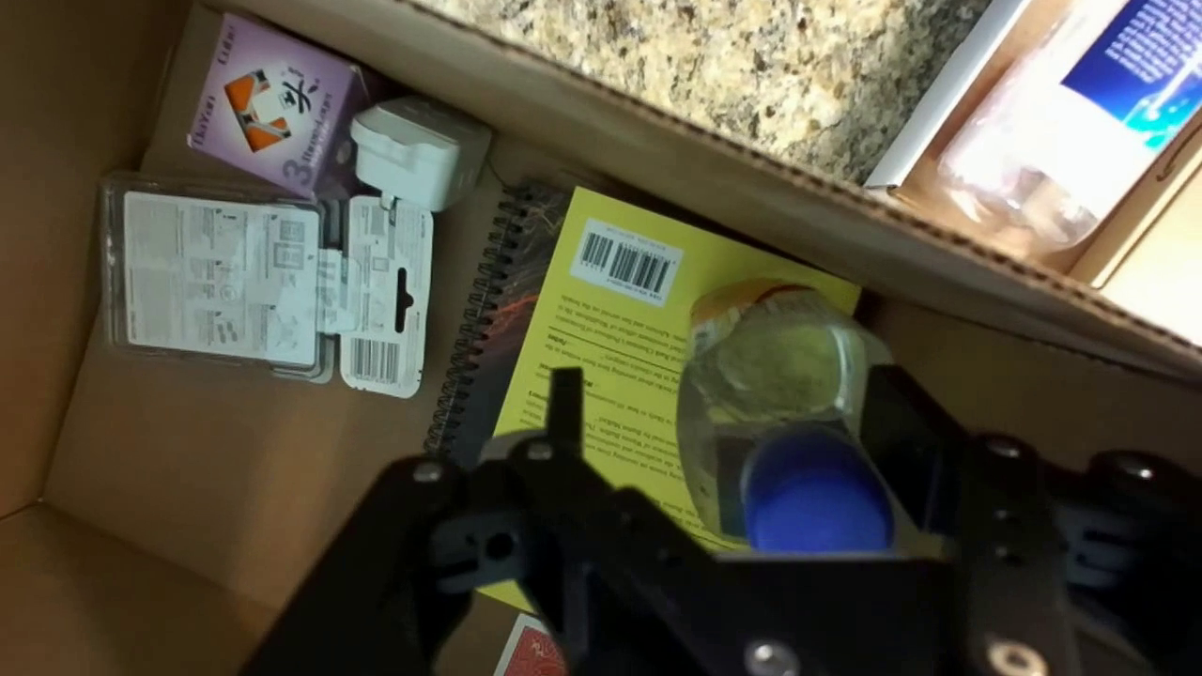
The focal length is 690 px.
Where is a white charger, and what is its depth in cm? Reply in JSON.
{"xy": [423, 144], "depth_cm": 29.8}
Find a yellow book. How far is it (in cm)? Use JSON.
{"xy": [640, 264], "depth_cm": 31.7}
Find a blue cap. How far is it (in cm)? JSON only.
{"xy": [815, 499], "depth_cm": 14.1}
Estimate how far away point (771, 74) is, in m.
0.342
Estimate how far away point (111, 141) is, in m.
0.351
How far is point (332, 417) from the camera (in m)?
0.385
